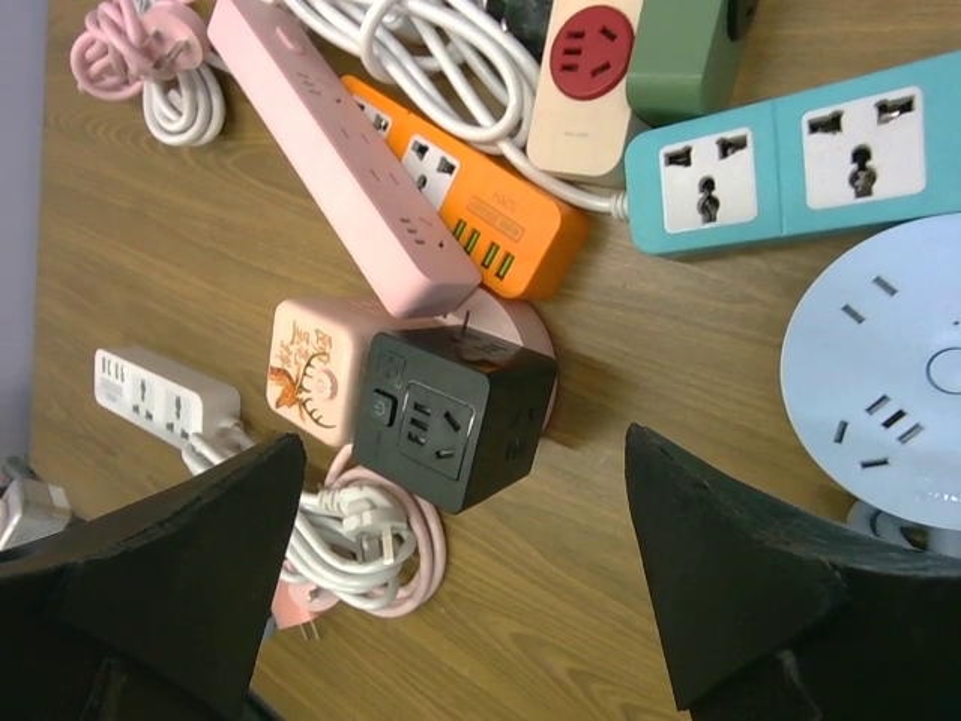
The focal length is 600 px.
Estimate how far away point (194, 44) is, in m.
0.345
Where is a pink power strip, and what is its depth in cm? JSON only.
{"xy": [409, 256], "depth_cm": 24.3}
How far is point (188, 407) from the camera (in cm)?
42.1
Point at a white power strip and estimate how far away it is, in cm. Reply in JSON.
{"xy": [168, 398], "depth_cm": 43.5}
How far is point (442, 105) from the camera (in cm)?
28.1
